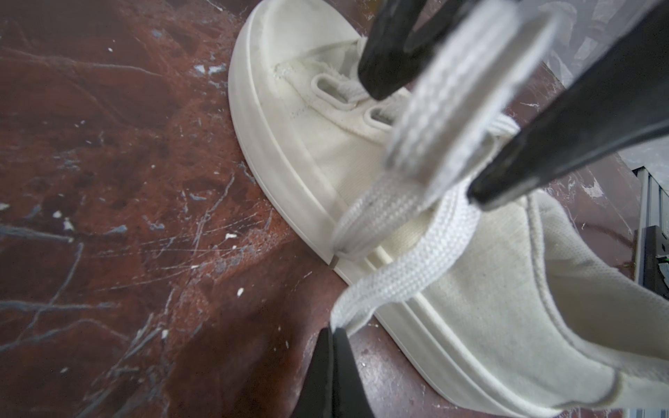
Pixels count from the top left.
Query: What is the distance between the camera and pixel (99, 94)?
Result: 4.6 inches
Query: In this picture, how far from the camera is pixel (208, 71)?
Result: 5.8 inches
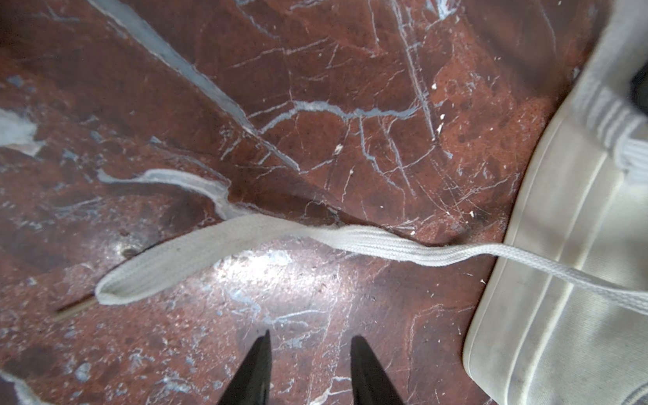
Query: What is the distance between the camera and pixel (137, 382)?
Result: 4.8 inches
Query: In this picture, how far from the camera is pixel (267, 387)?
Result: 3.6 inches
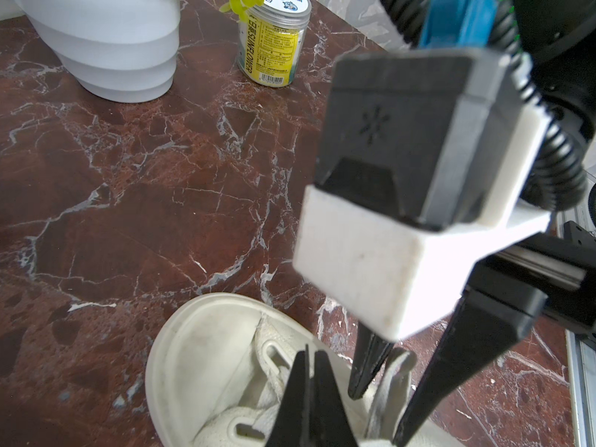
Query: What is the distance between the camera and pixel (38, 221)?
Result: 8.0 inches
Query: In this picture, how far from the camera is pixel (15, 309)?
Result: 6.9 inches
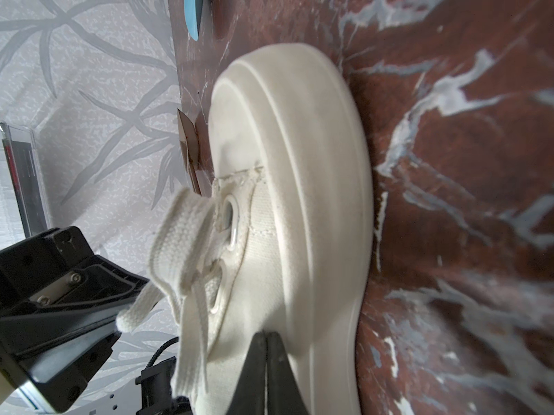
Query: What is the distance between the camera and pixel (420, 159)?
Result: 3.2 inches
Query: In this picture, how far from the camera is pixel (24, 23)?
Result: 18.4 inches
